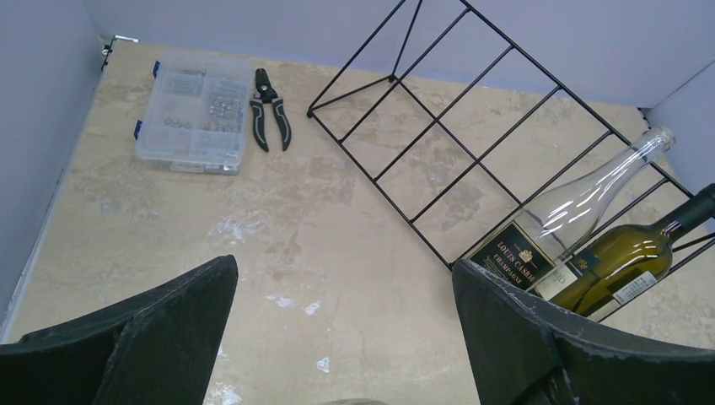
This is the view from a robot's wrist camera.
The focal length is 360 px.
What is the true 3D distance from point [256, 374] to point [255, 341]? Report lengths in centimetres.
3.7 cm.

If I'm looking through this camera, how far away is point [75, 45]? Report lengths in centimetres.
54.3 cm.

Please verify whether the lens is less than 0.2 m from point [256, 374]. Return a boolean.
False

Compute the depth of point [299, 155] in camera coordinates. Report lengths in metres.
0.578 m.

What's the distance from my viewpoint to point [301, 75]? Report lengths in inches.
26.1 in.

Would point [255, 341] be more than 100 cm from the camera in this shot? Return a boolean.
False

